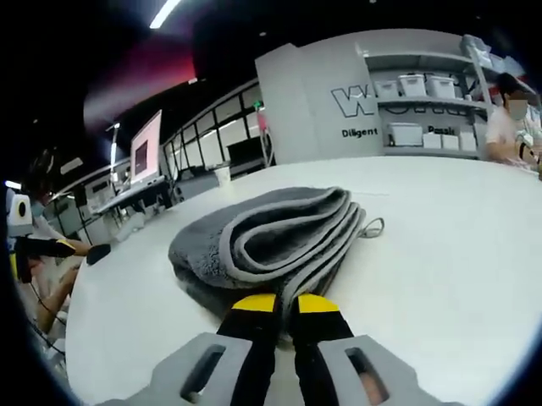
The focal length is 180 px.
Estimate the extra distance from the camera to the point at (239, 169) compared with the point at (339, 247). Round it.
243 centimetres

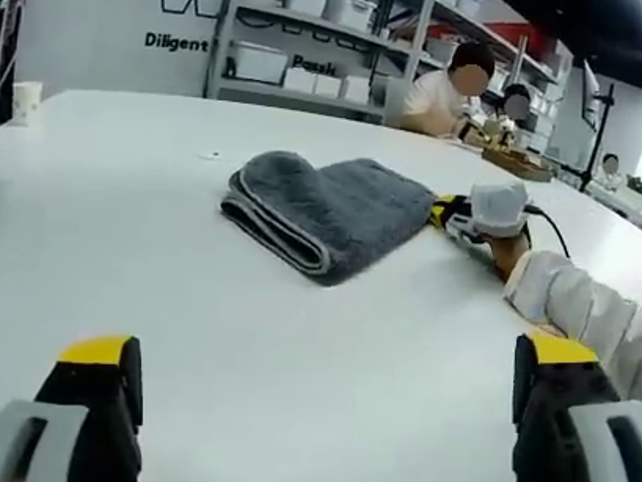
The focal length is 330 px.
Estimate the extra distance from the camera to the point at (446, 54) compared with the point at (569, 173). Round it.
91 centimetres

